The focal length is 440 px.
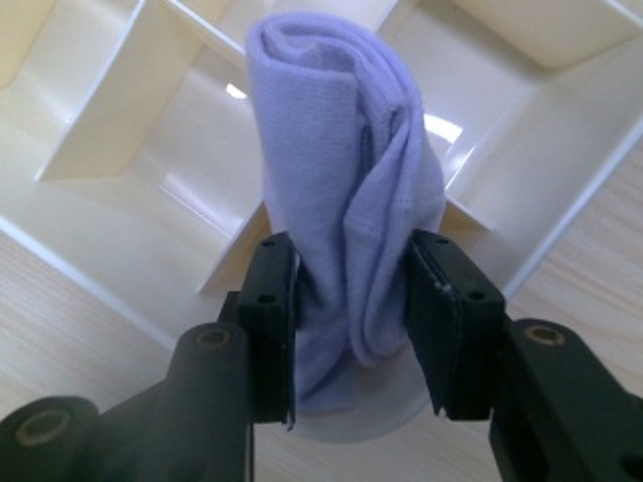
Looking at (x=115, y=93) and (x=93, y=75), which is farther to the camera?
(x=93, y=75)

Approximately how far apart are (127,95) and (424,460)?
181 millimetres

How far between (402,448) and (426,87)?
0.481 feet

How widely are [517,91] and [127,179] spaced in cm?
15.1

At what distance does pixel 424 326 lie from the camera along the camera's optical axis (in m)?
0.084

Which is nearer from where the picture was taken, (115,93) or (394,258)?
(394,258)

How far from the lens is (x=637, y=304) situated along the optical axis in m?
0.170

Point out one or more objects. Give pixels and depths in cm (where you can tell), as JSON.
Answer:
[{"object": "white divided tray", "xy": [139, 242], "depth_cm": 13.1}, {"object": "folded lavender cloth", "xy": [340, 151]}]

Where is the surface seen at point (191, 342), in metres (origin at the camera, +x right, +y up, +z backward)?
(-0.020, -0.016, -0.067)

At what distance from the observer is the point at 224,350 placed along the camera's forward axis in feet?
0.213

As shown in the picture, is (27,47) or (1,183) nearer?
(1,183)

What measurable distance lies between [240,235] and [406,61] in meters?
0.092

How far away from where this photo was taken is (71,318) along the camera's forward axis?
0.183 metres

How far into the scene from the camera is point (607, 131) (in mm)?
96

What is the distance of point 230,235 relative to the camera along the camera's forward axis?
17.4 centimetres

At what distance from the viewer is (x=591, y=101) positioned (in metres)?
0.114

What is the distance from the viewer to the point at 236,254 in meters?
0.130

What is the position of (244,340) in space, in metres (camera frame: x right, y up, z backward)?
(-0.012, -0.015, -0.067)
